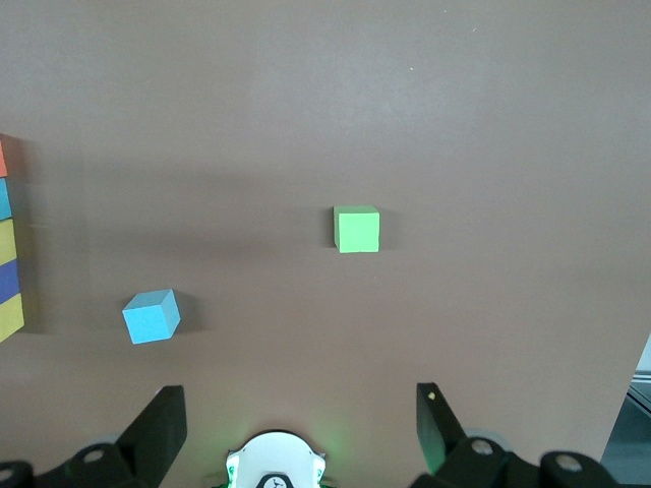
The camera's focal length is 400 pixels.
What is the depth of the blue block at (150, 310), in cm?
64.5
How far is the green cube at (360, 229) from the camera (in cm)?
59.5
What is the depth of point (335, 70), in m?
0.56
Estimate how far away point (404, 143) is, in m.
0.60
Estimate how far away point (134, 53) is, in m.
0.54
